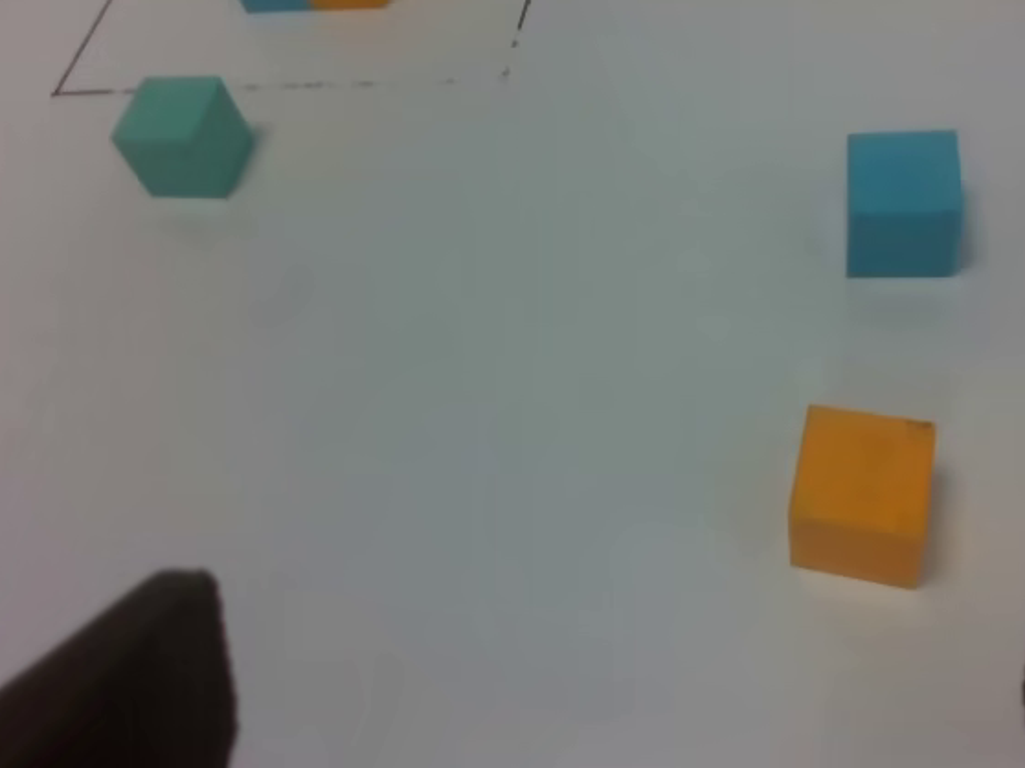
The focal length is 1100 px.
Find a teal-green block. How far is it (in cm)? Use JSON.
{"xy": [184, 136], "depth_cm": 50.4}
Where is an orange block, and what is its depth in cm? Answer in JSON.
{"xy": [864, 495], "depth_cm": 34.4}
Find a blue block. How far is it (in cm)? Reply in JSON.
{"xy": [904, 204], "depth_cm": 40.6}
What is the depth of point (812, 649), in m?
0.353
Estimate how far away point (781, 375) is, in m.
0.420
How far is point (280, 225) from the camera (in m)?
0.519
